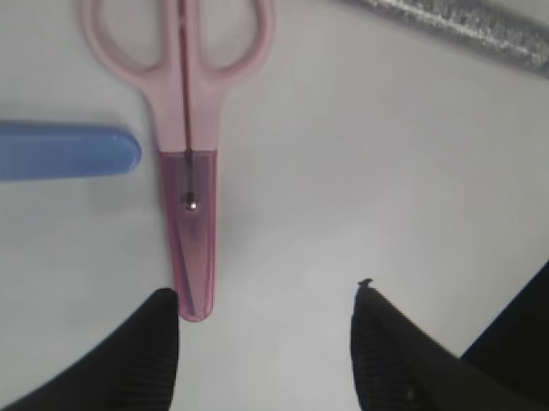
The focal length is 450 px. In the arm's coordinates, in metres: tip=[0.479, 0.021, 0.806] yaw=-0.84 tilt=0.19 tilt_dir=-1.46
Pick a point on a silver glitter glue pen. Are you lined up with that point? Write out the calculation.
Silver glitter glue pen: at (497, 34)
Where the gripper would land: (244, 228)
Error right in the image ≈ 0.086 m
Error up in the image ≈ 0.066 m
Image right, in the arm's axes = (cos(yaw), sin(yaw)) = (cos(-0.84), sin(-0.84)) = (0.667, -0.745)
Image up, in the arm's axes = (-sin(yaw), cos(yaw)) = (0.745, 0.667)
Move = error right * image right + error up * image up = 0.086 * (0.667, -0.745) + 0.066 * (0.745, 0.667) = (0.107, -0.020) m
Goal = tip + move = (0.479, 0.021) + (0.107, -0.020) = (0.586, 0.001) m
Distance to move = sqrt(0.107^2 + (-0.020)^2) = 0.109 m
Lined up (within 0.02 m)? 0.109 >= 0.02, so no
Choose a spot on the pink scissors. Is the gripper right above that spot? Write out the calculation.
Pink scissors: at (183, 90)
Where the gripper would land: (244, 228)
Error right in the image ≈ -0.018 m
Error up in the image ≈ 0.051 m
Image right, in the arm's axes = (cos(yaw), sin(yaw)) = (cos(-0.84), sin(-0.84)) = (0.667, -0.745)
Image up, in the arm's axes = (-sin(yaw), cos(yaw)) = (0.745, 0.667)
Move = error right * image right + error up * image up = -0.018 * (0.667, -0.745) + 0.051 * (0.745, 0.667) = (0.026, 0.047) m
Goal = tip + move = (0.479, 0.021) + (0.026, 0.047) = (0.505, 0.068) m
Distance to move = sqrt(0.026^2 + 0.047^2) = 0.054 m
Lined up (within 0.02 m)? 0.054 >= 0.02, so no
